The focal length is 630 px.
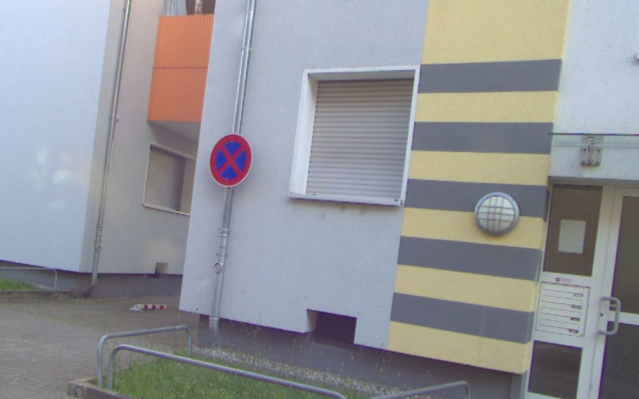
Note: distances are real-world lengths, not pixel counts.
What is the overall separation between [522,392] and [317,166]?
3.09m

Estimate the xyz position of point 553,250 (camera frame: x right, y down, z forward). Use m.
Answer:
(2.21, 0.49, 6.37)

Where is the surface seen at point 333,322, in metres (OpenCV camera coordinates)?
(0.15, 1.32, 6.94)

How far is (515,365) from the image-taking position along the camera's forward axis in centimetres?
592

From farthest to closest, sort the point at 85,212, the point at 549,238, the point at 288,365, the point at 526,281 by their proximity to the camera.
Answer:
the point at 85,212
the point at 288,365
the point at 549,238
the point at 526,281

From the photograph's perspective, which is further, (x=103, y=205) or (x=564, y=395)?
(x=103, y=205)

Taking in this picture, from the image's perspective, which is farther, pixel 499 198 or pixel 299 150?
pixel 299 150

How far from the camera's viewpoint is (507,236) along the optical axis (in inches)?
241

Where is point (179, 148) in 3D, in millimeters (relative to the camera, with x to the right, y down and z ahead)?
(-3267, -1149, 14487)

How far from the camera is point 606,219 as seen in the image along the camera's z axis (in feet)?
20.4

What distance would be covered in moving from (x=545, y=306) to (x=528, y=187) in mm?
1146

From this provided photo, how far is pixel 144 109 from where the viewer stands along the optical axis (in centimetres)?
1294

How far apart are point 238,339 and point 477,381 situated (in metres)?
2.67

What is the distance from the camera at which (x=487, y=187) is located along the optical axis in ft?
20.3

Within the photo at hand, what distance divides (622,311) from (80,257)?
29.4 feet

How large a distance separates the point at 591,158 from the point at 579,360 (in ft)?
5.90

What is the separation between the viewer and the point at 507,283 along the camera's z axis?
606 centimetres

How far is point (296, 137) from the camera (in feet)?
23.1

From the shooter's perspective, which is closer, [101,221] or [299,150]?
[299,150]

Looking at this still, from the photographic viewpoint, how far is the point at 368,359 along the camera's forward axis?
6.60m

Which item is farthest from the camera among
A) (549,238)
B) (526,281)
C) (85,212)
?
(85,212)

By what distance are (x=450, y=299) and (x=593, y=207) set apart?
153 cm

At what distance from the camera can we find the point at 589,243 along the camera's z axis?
623 centimetres
